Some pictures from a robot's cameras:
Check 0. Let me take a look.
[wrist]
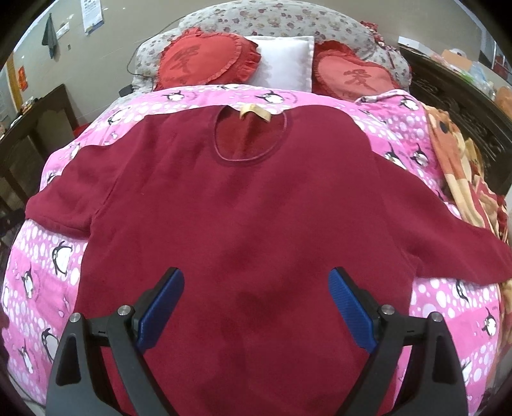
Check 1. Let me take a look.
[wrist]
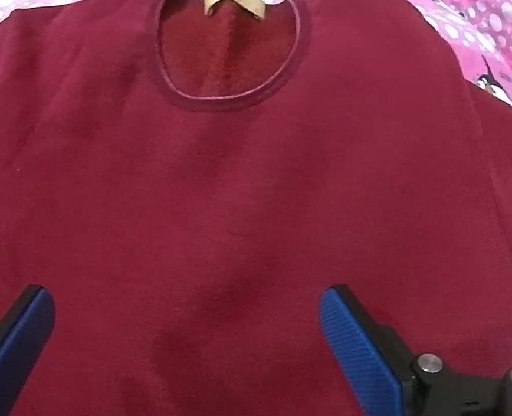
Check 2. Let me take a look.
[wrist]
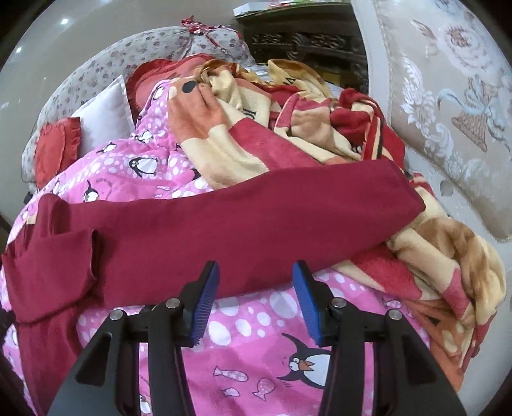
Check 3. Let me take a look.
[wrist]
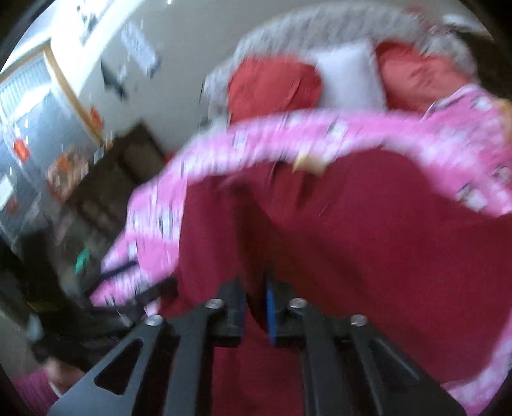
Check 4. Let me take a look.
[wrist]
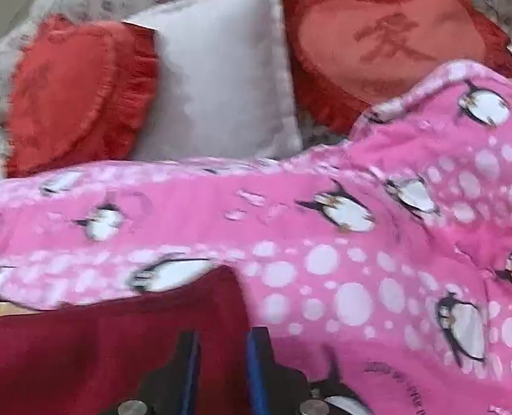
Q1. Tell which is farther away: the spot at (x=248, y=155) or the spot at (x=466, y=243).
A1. spot at (x=248, y=155)

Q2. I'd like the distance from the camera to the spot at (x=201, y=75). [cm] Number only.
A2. 57.0

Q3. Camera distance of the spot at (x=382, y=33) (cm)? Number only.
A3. 55.0

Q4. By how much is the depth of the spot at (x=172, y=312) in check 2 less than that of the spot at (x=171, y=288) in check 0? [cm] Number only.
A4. 2.2

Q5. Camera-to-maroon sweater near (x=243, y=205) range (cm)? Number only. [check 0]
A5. 18.4

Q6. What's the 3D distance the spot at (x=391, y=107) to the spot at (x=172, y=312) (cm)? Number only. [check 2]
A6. 37.5

